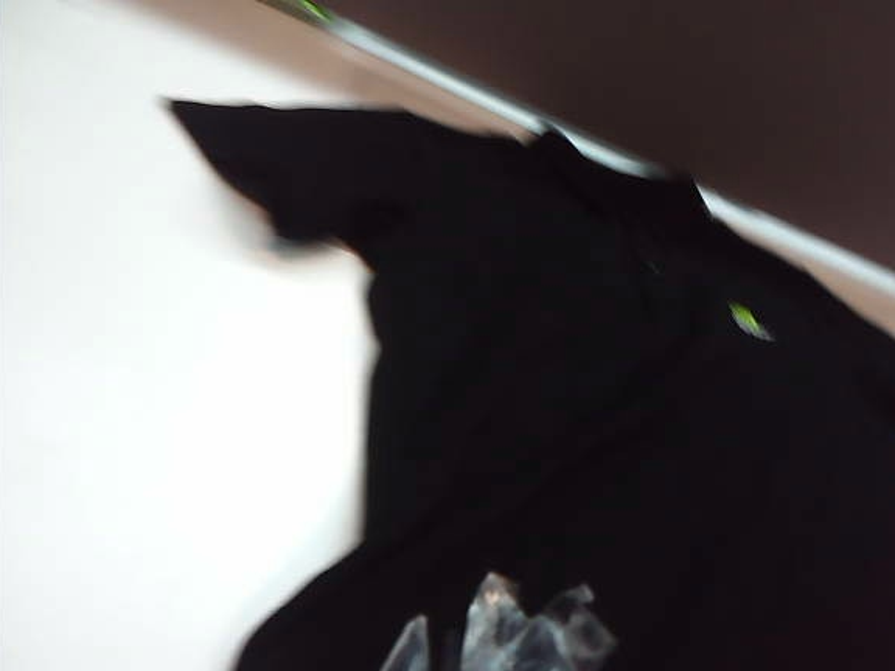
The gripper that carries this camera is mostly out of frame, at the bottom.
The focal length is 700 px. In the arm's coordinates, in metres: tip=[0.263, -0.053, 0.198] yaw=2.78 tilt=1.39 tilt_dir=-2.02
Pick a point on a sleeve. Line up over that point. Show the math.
Sleeve: pixel (330, 171)
Spot straight below the gripper: below the picture
Error right in the picture ≈ -0.053 m
Error up in the picture ≈ 0.382 m
Picture right, in the arm's axes = (cos(yaw), sin(yaw)) = (cos(2.78), sin(2.78)) = (-0.935, 0.354)
Picture up, in the arm's axes = (-sin(yaw), cos(yaw)) = (-0.354, -0.935)
Move = error right × picture right + error up × picture up = -0.053 × (-0.935, 0.354) + 0.382 × (-0.354, -0.935) = (-0.086, -0.376) m
Target = tip + move = (0.263, -0.053) + (-0.086, -0.376) = (0.177, -0.429) m
Distance to move = √((-0.086)² + (-0.376)²) = 0.386 m
Lined up before moving (within 0.02 m)? 0.386 ≥ 0.02, so no
